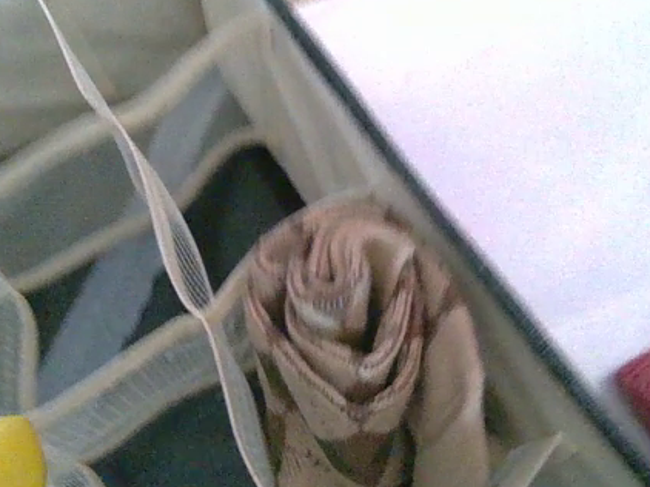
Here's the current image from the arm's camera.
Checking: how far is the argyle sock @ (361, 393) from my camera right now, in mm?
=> 145 mm
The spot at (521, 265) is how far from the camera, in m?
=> 0.250 m
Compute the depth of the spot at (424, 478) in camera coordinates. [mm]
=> 148 mm
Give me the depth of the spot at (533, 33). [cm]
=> 30.1 cm
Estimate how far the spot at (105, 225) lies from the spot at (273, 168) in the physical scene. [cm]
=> 7.7 cm
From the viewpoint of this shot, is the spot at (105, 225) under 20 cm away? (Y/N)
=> N
